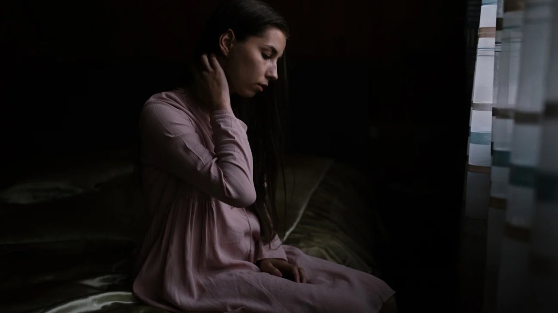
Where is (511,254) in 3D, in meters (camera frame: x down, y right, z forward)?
(0.13, 0.31, 0.69)

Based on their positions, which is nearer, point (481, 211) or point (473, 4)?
point (481, 211)

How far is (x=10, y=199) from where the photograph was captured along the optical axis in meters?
1.83

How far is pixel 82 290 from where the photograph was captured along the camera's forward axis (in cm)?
123

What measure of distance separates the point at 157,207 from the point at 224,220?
0.15m

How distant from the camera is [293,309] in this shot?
3.16 feet

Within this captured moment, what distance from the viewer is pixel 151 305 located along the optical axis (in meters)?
1.05

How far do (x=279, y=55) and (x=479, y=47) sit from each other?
596 millimetres

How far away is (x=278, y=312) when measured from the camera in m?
0.95

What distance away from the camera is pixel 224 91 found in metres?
1.06

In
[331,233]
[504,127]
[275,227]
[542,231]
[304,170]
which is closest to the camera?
[542,231]

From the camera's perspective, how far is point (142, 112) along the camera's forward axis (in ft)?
3.44

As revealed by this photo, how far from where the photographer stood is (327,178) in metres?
2.20

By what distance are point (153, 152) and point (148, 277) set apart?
0.26 metres

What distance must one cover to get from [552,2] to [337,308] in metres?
0.63

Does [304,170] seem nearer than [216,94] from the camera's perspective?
No

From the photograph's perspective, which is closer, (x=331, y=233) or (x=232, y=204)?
(x=232, y=204)

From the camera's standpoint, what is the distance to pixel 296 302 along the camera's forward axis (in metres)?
0.97

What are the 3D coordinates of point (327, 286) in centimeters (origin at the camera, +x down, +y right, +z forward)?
(26, 10, 105)

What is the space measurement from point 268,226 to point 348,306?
301 millimetres

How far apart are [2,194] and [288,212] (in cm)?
101

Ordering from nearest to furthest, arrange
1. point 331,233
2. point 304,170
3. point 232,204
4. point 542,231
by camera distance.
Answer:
point 542,231 < point 232,204 < point 331,233 < point 304,170

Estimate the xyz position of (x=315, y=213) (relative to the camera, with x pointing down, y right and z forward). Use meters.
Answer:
(0.21, 0.13, 1.90)
